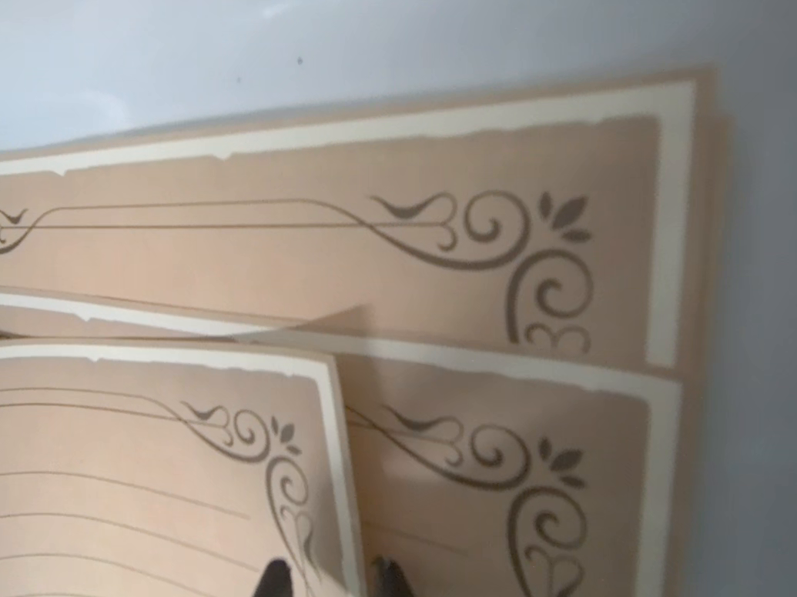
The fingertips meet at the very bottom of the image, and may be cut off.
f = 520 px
forward TCP travel left to the top sheet at <52, 540> ... 3.3 cm
side shift to align with the top sheet at <52, 540> ... 7.5 cm to the left
